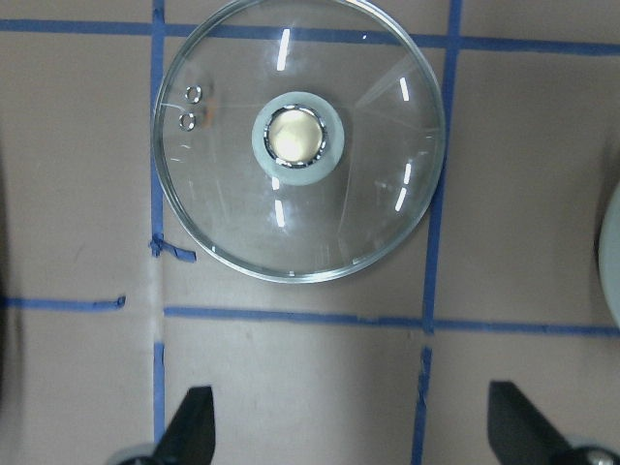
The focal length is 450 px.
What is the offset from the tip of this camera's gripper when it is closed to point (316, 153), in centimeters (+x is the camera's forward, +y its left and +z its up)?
(16.1, 1.0, 11.5)

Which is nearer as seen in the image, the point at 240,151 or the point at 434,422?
the point at 240,151

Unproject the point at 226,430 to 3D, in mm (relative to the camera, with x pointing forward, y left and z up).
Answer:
(413, 81, -184)

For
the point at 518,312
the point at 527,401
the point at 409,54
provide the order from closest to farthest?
the point at 527,401
the point at 409,54
the point at 518,312

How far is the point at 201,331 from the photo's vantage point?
0.40 m

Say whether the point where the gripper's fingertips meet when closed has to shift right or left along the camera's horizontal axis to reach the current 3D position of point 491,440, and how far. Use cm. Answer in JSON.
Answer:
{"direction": "right", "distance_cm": 4.5}

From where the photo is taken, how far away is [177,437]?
0.12 meters

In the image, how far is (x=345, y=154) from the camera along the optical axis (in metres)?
0.38

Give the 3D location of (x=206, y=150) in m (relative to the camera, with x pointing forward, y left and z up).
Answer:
(0.378, 0.091, 0.068)

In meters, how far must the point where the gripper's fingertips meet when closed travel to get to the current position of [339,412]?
0.27

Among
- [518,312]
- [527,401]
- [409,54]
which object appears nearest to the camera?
[527,401]

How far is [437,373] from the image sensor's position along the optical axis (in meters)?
0.40

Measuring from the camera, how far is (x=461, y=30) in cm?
35.9

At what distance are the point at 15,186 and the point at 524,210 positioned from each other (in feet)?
1.43

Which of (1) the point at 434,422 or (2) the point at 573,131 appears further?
(1) the point at 434,422

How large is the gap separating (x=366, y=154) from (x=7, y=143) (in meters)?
0.31

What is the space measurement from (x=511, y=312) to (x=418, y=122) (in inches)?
7.21

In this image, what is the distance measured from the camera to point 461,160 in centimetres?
37.4

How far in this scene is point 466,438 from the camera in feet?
1.34

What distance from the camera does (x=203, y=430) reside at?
133 millimetres

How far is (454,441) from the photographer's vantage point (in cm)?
41.0

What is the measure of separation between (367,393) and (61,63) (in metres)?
0.39

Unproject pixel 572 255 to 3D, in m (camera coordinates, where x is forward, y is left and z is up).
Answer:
(0.383, -0.221, -0.020)

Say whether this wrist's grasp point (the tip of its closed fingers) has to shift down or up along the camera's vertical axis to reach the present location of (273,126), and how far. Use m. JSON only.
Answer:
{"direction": "up", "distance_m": 0.133}

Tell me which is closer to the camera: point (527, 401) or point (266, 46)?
point (527, 401)

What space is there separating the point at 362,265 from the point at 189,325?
0.16 meters

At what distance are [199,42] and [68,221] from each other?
7.49 inches
